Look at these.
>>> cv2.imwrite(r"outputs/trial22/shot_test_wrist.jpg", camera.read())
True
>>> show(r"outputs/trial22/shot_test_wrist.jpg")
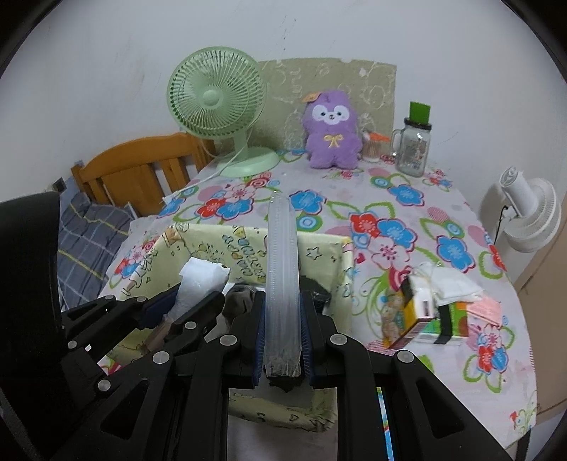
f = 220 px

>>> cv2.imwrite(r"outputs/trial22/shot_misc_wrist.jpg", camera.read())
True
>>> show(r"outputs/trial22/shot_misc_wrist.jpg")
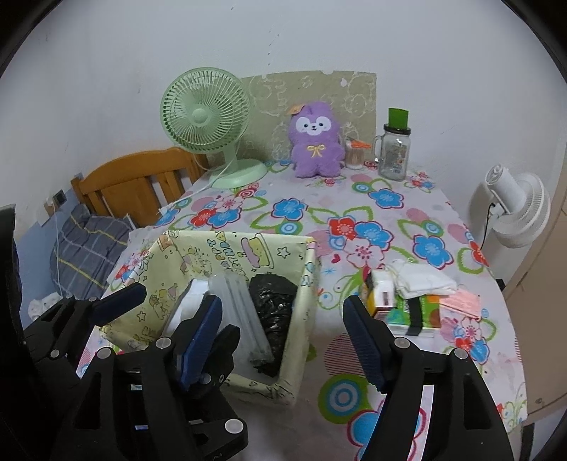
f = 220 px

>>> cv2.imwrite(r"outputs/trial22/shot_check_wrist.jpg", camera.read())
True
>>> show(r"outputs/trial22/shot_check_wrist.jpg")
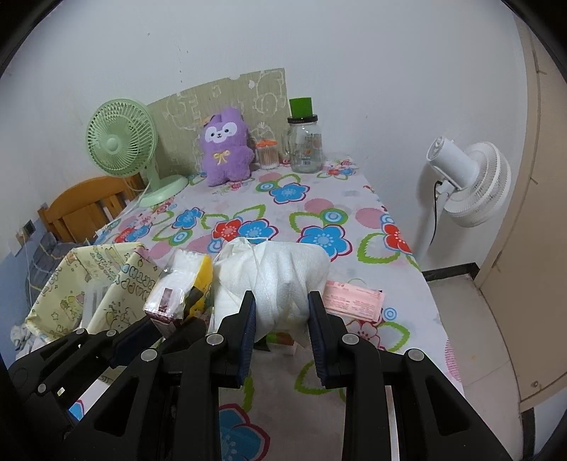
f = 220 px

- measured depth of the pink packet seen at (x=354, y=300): 221 mm
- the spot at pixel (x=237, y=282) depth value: 128 mm
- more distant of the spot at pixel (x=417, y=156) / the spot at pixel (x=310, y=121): The spot at pixel (x=417, y=156)
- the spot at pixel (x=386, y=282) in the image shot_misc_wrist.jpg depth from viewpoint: 193 mm
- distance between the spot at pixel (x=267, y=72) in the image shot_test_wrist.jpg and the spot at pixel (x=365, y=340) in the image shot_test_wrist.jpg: 645 mm
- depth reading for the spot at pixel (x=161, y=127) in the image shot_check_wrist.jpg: 556 mm
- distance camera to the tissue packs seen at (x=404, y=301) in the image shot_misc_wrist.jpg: 222 mm
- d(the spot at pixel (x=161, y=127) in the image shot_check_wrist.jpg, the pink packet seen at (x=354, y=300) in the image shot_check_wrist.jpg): 721 mm
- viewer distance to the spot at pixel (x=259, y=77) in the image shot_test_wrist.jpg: 336 mm
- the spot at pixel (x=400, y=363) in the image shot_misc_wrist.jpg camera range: 62 mm
